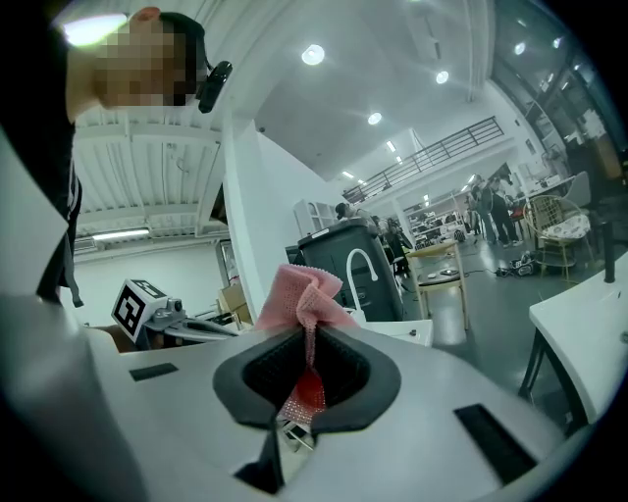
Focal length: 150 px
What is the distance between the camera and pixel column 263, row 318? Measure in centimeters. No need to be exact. 11
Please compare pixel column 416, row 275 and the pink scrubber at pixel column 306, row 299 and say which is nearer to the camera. pink scrubber at pixel column 306, row 299
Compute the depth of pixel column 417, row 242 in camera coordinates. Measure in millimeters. 5259
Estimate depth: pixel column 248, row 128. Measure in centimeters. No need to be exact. 108
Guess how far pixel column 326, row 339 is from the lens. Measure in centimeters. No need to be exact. 9
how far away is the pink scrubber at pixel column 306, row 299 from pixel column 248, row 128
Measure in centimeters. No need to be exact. 160
